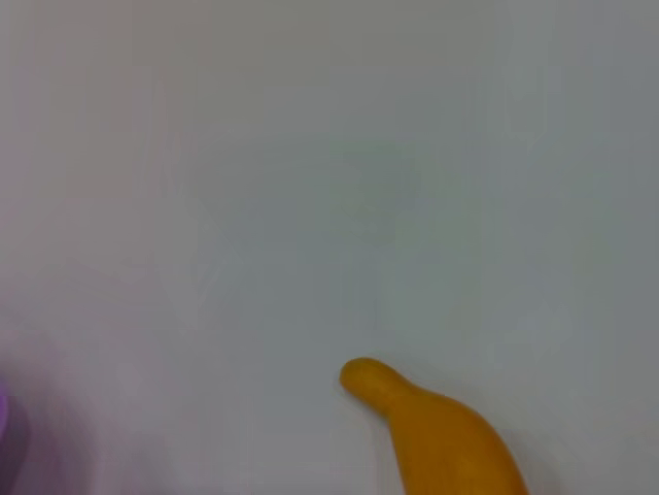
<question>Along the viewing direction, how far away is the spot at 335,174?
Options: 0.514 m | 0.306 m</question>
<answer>0.306 m</answer>
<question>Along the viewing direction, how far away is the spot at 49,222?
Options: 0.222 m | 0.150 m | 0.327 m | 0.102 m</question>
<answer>0.327 m</answer>
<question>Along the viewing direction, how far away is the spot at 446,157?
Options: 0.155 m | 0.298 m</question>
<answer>0.298 m</answer>
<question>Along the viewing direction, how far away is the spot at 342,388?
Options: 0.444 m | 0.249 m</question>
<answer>0.249 m</answer>
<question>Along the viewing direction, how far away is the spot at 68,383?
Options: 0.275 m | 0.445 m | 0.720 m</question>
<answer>0.275 m</answer>
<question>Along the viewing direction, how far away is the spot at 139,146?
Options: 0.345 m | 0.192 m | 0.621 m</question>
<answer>0.345 m</answer>
